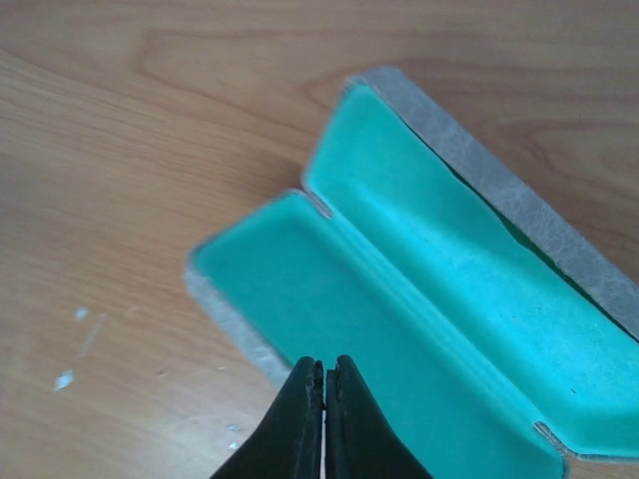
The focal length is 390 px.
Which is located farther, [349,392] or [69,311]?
[69,311]

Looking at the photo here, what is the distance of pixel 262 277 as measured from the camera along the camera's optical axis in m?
0.144

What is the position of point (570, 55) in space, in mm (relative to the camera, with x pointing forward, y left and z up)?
(163, -106, 77)

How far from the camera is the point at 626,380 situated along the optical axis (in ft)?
0.456

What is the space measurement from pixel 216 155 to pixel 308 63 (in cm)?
6.2

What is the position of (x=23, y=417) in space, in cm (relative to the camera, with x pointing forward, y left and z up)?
(21.4, 16.4, -10.0)

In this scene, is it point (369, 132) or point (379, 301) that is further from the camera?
point (379, 301)

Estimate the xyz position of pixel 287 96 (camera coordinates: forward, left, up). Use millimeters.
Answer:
(185, 15, 67)

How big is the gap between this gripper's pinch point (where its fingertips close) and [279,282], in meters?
0.057

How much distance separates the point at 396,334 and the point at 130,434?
150mm

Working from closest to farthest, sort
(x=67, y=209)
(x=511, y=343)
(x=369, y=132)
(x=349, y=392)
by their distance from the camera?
1. (x=349, y=392)
2. (x=369, y=132)
3. (x=511, y=343)
4. (x=67, y=209)

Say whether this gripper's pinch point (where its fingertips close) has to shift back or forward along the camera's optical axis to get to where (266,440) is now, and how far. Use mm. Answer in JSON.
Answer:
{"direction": "back", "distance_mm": 38}

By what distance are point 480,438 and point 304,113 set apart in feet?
0.533

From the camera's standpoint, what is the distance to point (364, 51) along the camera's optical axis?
0.586 feet

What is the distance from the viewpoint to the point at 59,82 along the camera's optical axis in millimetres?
207

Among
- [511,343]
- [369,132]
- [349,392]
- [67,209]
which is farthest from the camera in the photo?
[67,209]

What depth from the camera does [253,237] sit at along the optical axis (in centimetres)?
15.1

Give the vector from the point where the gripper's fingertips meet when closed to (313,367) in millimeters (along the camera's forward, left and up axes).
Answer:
(-10, 3, 4)

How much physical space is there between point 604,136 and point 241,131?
160mm

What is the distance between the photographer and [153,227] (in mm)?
198

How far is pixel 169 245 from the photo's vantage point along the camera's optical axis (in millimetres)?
197

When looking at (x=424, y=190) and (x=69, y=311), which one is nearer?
(x=424, y=190)

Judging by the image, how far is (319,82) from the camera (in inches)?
7.18

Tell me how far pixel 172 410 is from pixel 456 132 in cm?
18.6

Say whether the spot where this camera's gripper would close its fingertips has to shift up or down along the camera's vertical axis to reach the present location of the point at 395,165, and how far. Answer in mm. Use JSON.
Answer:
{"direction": "up", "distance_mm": 59}

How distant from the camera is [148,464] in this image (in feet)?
0.660

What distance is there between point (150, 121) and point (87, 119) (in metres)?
0.037
